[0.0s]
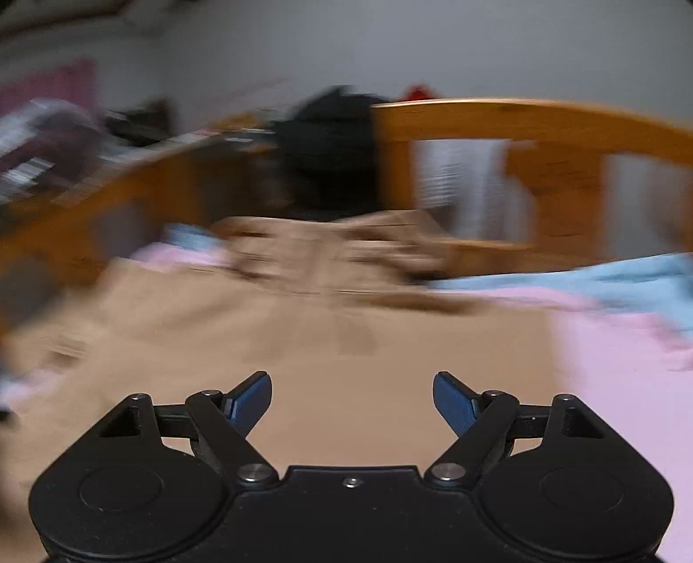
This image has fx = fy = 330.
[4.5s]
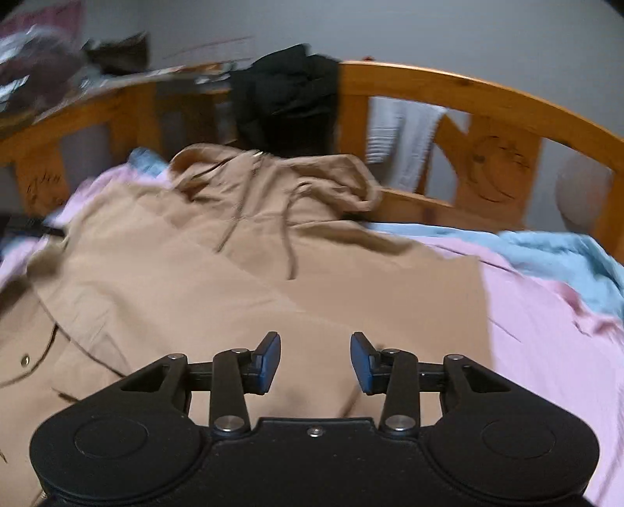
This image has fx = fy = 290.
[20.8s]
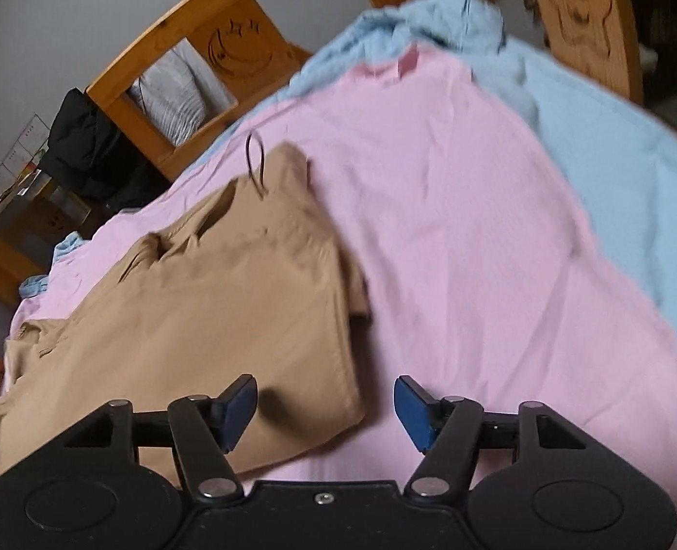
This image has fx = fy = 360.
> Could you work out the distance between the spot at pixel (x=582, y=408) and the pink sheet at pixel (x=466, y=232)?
112 millimetres.
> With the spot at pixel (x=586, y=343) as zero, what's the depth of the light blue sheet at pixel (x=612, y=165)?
58 millimetres.
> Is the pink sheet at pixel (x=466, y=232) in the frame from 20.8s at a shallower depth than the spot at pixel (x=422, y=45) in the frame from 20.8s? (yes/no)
Yes.
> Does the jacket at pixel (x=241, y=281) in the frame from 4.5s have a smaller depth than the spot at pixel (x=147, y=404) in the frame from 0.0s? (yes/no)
No.
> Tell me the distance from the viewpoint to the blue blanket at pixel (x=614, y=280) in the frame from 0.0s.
312 millimetres.
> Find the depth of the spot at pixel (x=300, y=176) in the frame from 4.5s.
421 millimetres.
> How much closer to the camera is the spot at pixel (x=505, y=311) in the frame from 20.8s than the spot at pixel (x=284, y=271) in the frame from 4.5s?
166 millimetres.
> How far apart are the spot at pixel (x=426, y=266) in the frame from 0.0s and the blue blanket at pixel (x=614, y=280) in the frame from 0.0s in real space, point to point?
252 millimetres.
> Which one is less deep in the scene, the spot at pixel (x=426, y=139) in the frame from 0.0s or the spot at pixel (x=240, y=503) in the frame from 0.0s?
The spot at pixel (x=240, y=503) in the frame from 0.0s.
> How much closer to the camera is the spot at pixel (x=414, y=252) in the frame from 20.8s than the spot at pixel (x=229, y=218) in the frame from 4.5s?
148 millimetres.
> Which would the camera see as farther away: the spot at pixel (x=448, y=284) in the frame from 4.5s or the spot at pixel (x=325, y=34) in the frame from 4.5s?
The spot at pixel (x=325, y=34) in the frame from 4.5s.
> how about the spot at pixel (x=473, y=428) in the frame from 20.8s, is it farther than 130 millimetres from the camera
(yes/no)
No.
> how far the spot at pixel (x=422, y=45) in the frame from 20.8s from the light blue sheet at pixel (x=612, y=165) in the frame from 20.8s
268 millimetres.
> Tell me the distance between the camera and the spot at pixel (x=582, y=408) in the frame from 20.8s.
109 millimetres.
